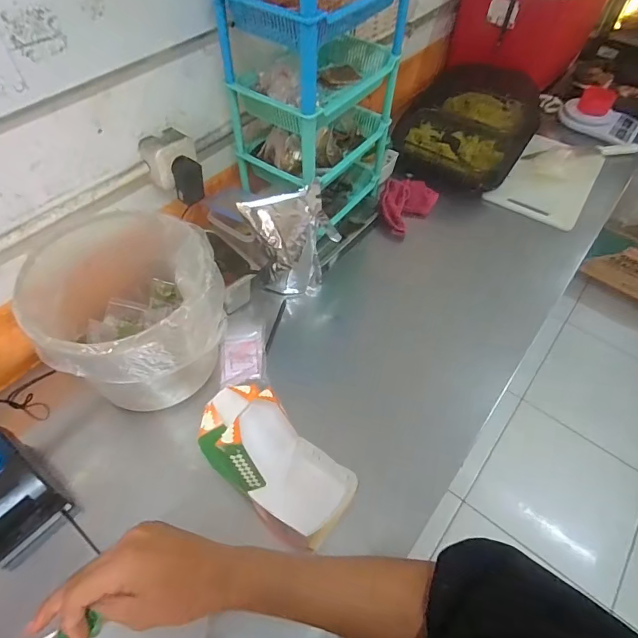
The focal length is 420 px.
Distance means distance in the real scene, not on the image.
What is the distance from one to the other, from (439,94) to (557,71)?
1.424 ft

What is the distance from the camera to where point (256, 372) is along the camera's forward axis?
0.757 metres

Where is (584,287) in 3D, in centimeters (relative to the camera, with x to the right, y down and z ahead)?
(119.8, -14.2, 191.8)

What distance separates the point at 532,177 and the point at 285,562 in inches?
43.71

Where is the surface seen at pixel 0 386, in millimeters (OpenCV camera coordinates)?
(-567, 121, 756)

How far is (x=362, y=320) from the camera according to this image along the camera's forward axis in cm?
99.3

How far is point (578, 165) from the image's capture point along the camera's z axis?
3.956ft

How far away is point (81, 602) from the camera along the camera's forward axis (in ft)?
1.075

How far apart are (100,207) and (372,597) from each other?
2.184 ft

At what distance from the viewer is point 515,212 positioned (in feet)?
3.427

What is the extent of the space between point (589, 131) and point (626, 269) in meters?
0.698

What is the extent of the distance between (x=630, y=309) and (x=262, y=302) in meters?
1.801

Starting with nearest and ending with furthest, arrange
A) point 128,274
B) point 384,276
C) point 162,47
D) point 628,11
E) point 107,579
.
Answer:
point 107,579, point 162,47, point 128,274, point 384,276, point 628,11

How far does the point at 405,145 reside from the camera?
1.161 m

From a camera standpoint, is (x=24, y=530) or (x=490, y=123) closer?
(x=24, y=530)

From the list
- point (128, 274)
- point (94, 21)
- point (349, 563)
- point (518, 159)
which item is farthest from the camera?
point (518, 159)

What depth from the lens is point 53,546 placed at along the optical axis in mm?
726

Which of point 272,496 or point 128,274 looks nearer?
point 272,496

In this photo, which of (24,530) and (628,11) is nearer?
(24,530)

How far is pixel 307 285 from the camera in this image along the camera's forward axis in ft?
2.979

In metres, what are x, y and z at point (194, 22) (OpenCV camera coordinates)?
(-0.195, -0.465, 0.666)

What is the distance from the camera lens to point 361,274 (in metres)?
1.033

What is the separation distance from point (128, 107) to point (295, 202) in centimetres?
30.4
